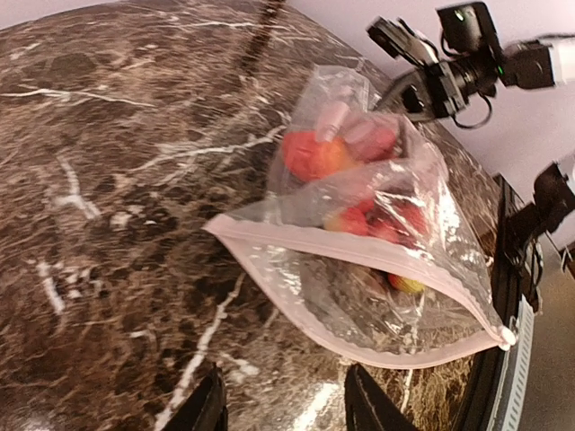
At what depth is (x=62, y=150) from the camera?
0.684 feet

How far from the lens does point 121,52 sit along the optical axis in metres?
0.301

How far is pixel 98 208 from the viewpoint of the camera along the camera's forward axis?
0.653 ft

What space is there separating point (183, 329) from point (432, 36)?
28.29 inches

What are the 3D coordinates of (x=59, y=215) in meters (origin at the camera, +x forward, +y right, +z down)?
(0.182, -0.158, -0.001)

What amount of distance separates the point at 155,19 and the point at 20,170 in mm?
321

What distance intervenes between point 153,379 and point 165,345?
0.024 meters

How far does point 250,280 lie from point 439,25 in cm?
66.8

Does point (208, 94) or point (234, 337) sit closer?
point (234, 337)

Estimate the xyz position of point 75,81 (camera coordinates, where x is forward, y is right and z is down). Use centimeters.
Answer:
(25.1, -21.3, -14.1)

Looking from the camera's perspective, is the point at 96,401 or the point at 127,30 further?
the point at 127,30

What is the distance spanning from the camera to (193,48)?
0.358 metres

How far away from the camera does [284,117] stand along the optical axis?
345 mm

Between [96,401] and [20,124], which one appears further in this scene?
[20,124]

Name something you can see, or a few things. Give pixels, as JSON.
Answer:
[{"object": "zip strip", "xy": [359, 256]}]

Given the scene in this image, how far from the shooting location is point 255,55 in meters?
0.406

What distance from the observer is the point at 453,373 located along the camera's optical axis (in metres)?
0.243

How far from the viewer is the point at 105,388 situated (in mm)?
142
